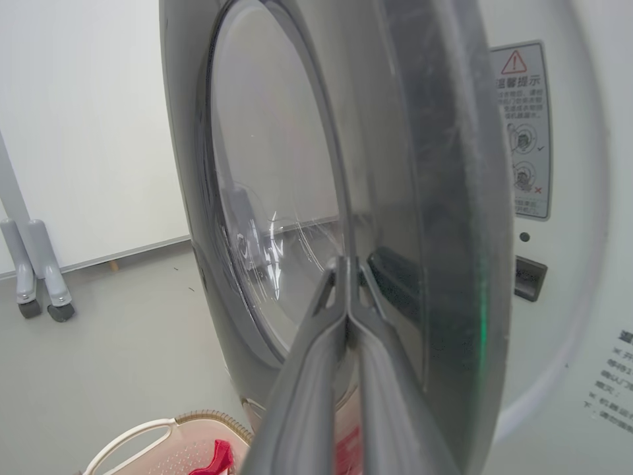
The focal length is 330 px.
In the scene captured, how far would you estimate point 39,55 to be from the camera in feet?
2.684

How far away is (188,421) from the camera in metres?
0.445

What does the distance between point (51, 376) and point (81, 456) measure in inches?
9.07

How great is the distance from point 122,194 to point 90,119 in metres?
0.232

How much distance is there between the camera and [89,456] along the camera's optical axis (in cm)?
52.5

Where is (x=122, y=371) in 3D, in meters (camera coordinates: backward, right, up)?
(-0.682, -0.403, -0.278)

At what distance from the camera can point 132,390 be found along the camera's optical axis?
64.0 centimetres

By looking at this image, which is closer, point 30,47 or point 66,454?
point 66,454

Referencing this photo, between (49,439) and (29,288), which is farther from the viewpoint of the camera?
(29,288)

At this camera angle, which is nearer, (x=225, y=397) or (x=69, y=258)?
(x=225, y=397)

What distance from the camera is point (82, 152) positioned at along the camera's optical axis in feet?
3.115

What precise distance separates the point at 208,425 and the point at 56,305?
691mm

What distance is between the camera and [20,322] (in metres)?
0.814

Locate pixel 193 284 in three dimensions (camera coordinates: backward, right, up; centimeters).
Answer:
(-97.4, -36.4, -13.7)

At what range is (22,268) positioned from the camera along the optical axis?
3.199 feet

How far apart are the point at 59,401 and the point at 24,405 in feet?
0.205

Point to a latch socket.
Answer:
(530, 278)

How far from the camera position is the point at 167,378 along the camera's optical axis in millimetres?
667

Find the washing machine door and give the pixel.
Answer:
(442,231)
